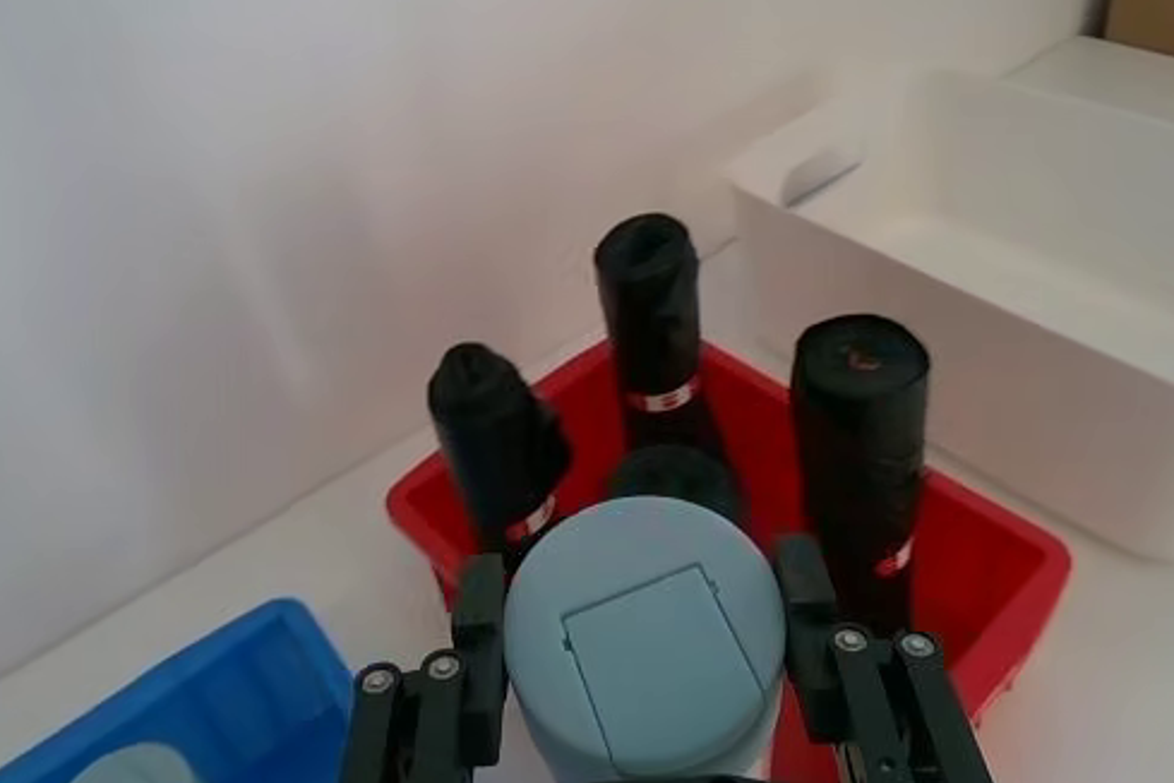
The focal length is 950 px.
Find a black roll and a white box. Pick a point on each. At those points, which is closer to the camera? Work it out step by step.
Black roll: at (505, 443), depth ≈ 34.9 cm
White box: at (1134, 287), depth ≈ 56.5 cm
Comparison: 34.9 < 56.5
Closer: black roll
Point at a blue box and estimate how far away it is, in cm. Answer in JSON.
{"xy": [253, 704], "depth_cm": 39.1}
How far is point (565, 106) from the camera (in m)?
0.538
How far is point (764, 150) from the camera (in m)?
0.569
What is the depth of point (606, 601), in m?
0.170
